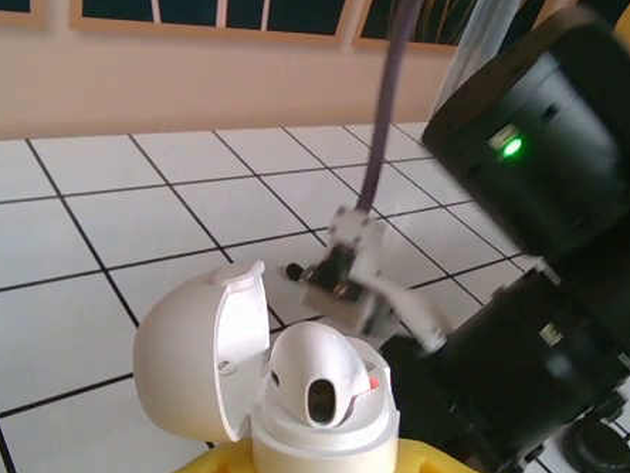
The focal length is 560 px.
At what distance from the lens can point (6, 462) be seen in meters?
0.28

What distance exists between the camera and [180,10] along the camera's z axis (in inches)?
22.12

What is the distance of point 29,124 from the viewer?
530 millimetres

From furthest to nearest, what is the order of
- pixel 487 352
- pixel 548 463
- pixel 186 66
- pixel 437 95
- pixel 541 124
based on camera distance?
pixel 437 95 > pixel 186 66 > pixel 548 463 > pixel 487 352 > pixel 541 124

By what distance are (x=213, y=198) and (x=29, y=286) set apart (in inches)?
7.83

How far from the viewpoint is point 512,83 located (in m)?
0.18

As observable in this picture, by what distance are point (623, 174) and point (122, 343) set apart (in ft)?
0.99

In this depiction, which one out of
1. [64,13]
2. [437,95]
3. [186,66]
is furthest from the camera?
[437,95]

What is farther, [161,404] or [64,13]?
[64,13]

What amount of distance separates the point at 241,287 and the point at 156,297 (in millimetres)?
326

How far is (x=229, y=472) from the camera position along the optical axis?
0.244 ft

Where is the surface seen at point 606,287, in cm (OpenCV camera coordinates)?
(10.4, 1.8, 19.9)

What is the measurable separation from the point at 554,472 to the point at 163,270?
318 mm

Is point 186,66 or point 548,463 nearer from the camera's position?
point 548,463

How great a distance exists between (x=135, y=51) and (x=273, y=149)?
180mm

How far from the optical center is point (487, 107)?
17.9cm

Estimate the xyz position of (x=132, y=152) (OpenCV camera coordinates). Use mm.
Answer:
(-182, -83, 562)

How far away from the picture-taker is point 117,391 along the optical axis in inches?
13.07

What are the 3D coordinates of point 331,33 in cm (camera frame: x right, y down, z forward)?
(2.0, -24.5, 69.7)

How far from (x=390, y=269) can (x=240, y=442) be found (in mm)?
452

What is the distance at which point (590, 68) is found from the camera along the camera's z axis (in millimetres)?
175

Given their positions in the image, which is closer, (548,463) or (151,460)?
(151,460)

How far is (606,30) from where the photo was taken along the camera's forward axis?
6.78 inches
